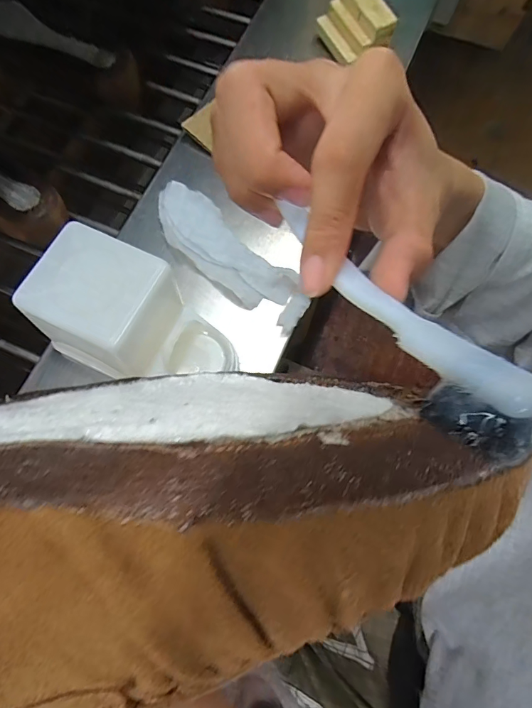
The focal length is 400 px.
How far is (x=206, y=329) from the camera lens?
1.354 ft

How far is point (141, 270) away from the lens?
35.3cm

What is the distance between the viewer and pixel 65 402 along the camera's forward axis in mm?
119

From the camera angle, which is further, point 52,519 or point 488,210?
point 488,210

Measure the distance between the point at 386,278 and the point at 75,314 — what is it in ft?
0.91

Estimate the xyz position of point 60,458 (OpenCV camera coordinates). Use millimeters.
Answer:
(-45, 23, 83)

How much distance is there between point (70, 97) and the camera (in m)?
0.60

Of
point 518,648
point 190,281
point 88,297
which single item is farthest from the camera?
point 190,281

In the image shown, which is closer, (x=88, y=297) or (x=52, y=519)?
(x=52, y=519)

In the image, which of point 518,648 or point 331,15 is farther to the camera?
point 331,15

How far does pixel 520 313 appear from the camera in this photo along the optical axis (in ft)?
1.05

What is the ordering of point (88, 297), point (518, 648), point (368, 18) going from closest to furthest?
1. point (518, 648)
2. point (88, 297)
3. point (368, 18)

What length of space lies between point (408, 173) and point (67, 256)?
0.958 ft

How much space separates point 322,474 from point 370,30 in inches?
27.21

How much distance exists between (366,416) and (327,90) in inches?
4.82

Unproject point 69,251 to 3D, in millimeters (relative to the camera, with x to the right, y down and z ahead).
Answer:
(-175, -87, 350)

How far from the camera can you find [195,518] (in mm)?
68

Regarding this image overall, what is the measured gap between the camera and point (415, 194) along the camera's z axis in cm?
16.9

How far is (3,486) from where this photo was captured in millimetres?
76

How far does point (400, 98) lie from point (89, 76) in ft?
1.92

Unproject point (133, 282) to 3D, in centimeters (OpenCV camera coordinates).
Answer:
(-11.8, -6.0, 34.9)

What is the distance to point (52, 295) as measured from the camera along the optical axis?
1.094 ft

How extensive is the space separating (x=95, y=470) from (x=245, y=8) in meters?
0.88
